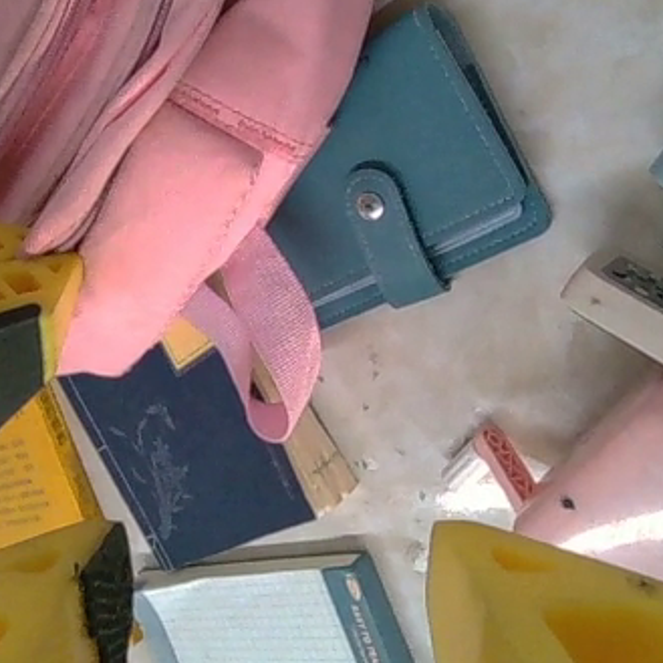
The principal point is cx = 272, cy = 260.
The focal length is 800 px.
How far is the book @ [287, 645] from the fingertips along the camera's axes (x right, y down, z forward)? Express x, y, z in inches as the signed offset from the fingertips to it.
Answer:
[0.2, 5.2, 9.9]
